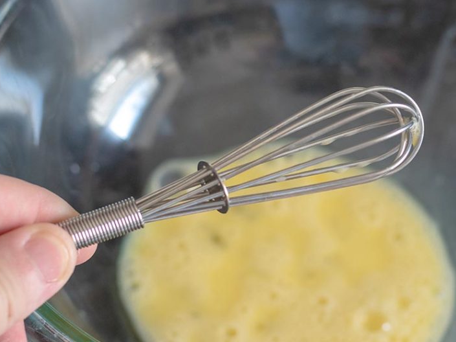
Distance of the spot at x=132, y=271 from the lens? 39.8 cm
Distance of the stainless steel whisk @ x=317, y=118 from the lens? 33.7 cm
Distance of the whisk metal handle @ x=98, y=223 from the lens? 30.4 cm
